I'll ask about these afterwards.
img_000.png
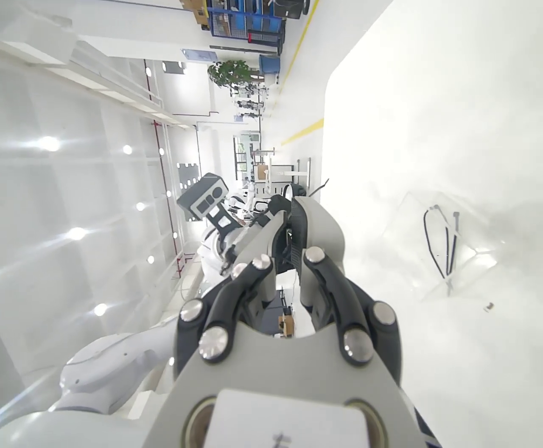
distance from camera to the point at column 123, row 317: 3.82 m
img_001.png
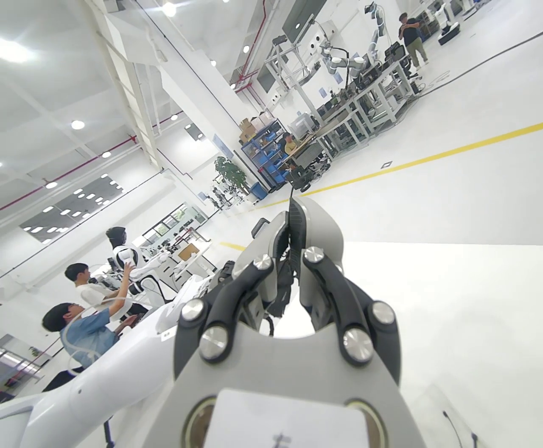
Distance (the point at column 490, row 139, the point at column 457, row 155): 0.22 m
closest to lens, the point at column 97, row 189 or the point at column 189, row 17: the point at column 189, row 17
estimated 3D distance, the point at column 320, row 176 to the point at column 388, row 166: 1.62 m
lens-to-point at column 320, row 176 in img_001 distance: 3.87 m
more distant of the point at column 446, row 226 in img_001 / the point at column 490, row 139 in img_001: the point at column 490, row 139 in img_001
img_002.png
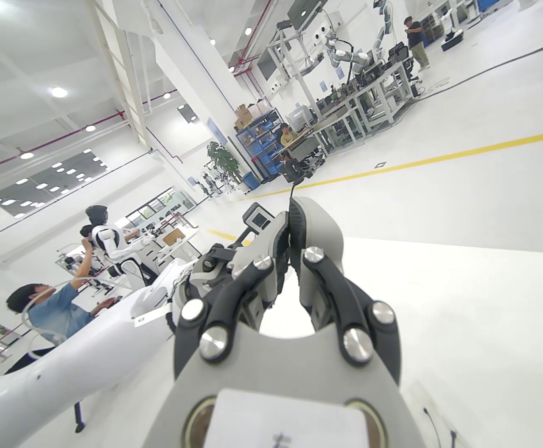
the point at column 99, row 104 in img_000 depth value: 4.25 m
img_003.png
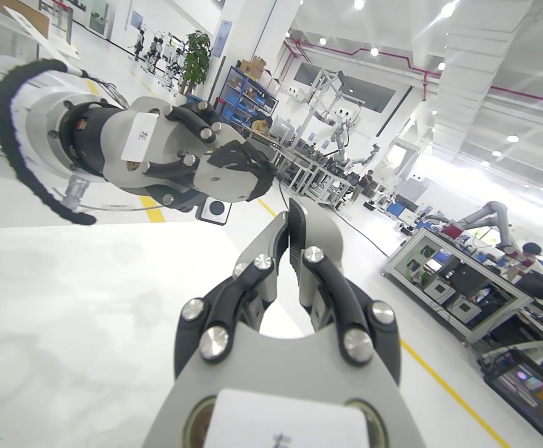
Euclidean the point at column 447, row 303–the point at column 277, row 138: 3.96 m
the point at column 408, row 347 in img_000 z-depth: 0.29 m
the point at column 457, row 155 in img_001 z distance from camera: 1.70 m
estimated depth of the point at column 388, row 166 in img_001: 2.36 m
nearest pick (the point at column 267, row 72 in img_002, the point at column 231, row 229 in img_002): the point at column 231, row 229 in img_002
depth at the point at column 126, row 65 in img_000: 4.90 m
